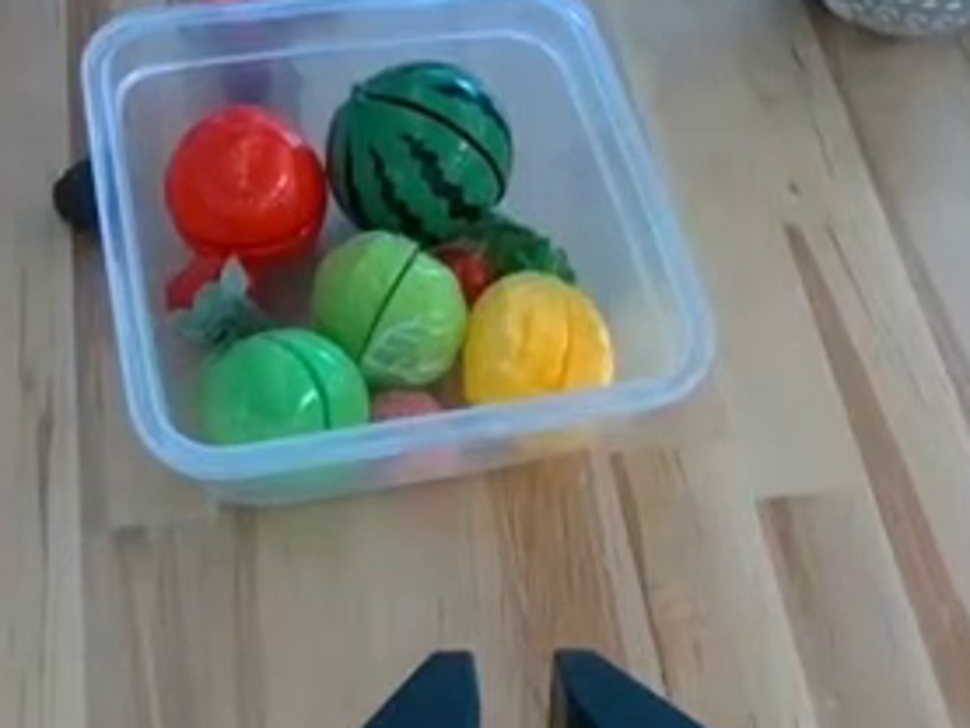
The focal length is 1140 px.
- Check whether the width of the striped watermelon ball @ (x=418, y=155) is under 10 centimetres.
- yes
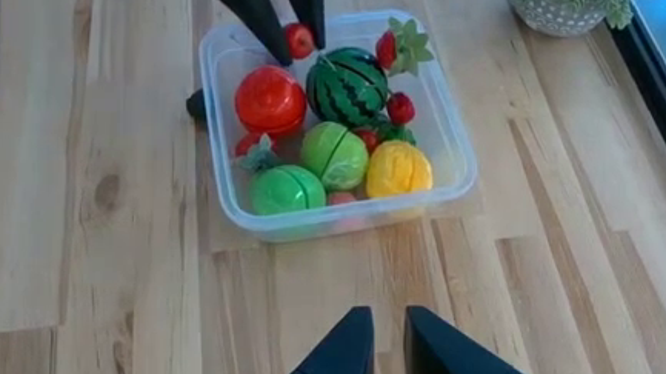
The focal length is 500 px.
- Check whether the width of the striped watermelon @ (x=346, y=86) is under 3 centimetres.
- no
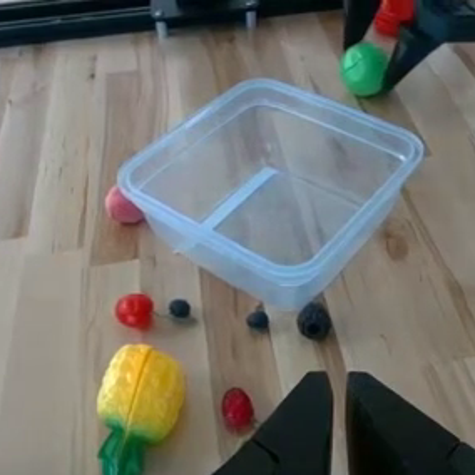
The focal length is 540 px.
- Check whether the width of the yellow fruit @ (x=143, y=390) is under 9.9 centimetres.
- yes
